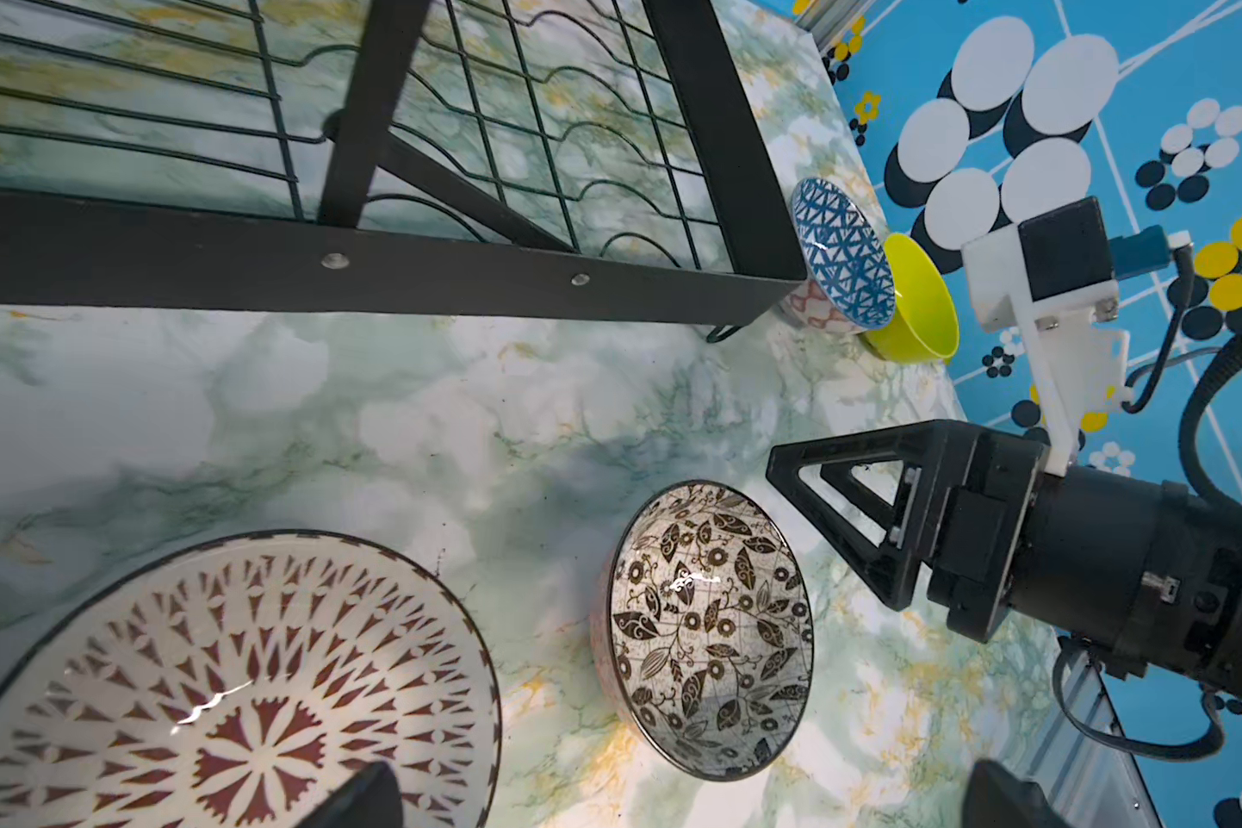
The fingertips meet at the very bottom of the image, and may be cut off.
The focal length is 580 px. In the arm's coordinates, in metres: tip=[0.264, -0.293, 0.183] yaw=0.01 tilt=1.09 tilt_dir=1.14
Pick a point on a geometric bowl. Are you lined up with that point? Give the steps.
Geometric bowl: pixel (173, 738)
Going straight down, the gripper lands at: (417, 785)
Offset right in the image ~ -0.065 m
Offset up in the image ~ 0.013 m
Image right, in the arm's axes = (cos(yaw), sin(yaw)) = (cos(0.01), sin(0.01)) = (1.000, 0.010)
Image up, in the arm's axes = (-sin(yaw), cos(yaw)) = (-0.010, 1.000)
Move = offset right * image right + offset up * image up = -0.065 * (1.000, 0.010) + 0.013 * (-0.010, 1.000) = (-0.065, 0.012) m
Goal = tip + move = (0.264, -0.293) + (-0.065, 0.012) = (0.199, -0.281) m
Length of the move = sqrt((-0.065)**2 + 0.012**2) = 0.066 m
Lined up (within 0.02 m)? 0.066 >= 0.02, so no
